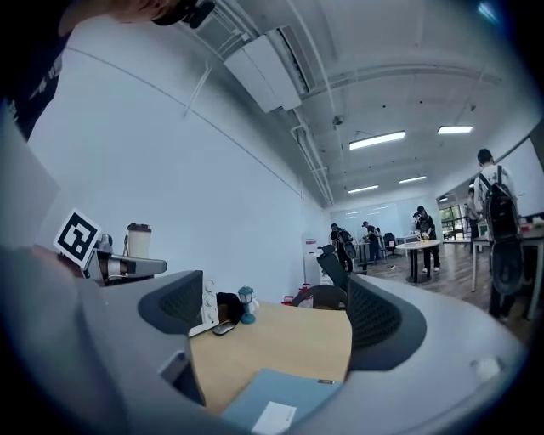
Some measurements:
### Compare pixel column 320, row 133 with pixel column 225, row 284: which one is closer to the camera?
That would be pixel column 225, row 284.

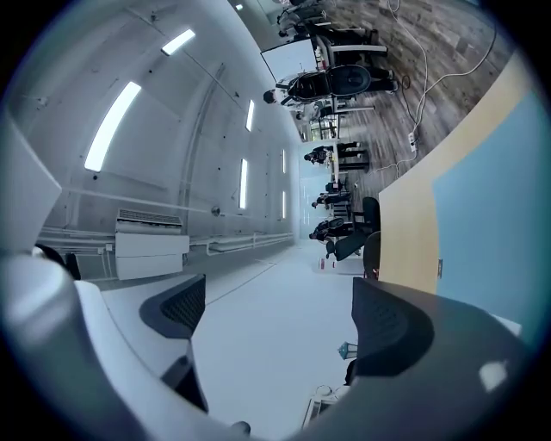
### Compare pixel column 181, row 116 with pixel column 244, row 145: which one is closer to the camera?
That would be pixel column 181, row 116.

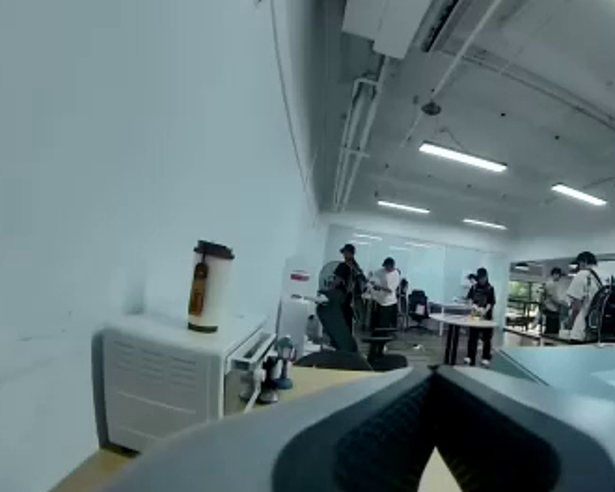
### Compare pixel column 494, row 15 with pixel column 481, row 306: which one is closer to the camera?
That would be pixel column 494, row 15.

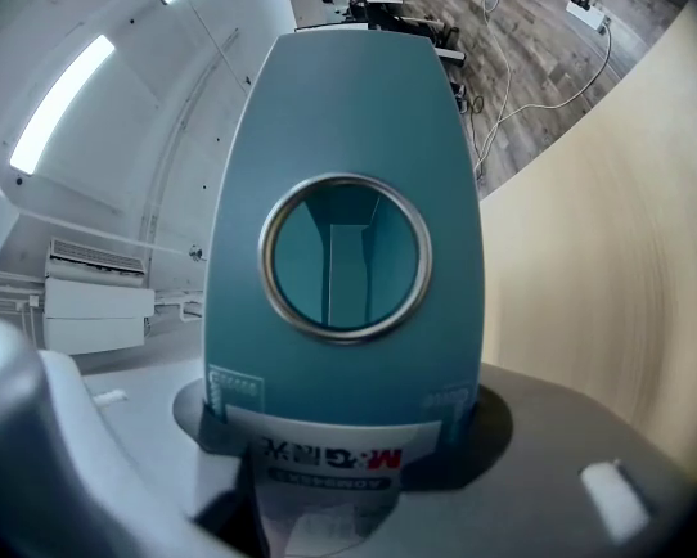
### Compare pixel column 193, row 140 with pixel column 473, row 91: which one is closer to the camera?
That would be pixel column 473, row 91.

